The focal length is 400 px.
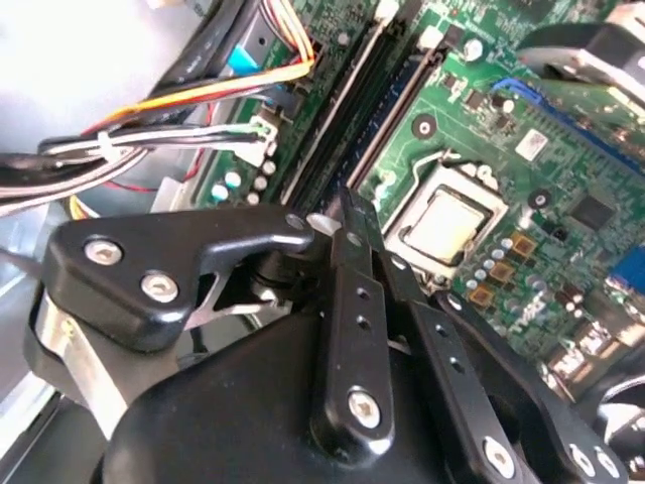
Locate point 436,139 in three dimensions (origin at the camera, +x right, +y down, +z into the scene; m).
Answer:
(0.057, -0.049, 0.196)

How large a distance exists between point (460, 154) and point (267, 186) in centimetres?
9.6

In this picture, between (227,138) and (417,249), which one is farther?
(417,249)

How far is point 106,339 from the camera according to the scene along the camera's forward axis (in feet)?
0.226

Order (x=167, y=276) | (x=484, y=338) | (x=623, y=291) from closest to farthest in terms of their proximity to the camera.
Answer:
(x=167, y=276)
(x=484, y=338)
(x=623, y=291)

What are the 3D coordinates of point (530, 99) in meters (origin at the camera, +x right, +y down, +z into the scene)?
(0.092, -0.061, 0.174)

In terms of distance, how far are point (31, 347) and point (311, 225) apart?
7.5 centimetres

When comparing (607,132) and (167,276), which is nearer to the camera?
(167,276)

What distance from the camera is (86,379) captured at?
0.069 metres

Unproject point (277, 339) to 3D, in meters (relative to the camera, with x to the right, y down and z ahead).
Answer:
(-0.009, 0.020, 0.078)

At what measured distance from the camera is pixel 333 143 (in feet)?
0.618

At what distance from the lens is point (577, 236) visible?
0.220 m

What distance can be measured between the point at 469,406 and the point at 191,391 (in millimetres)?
49

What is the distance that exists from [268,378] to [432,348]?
3.7 centimetres

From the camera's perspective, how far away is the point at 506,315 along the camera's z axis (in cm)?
24.3

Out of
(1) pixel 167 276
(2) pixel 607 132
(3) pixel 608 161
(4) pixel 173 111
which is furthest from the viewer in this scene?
(3) pixel 608 161

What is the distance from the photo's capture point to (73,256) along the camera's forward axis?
0.067 meters

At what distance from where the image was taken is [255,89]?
14.2 centimetres

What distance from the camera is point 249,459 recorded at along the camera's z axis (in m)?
0.055

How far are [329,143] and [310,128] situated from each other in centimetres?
1.1

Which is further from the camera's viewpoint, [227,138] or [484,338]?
[227,138]

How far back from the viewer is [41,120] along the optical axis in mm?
202

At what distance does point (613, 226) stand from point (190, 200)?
9.12 inches
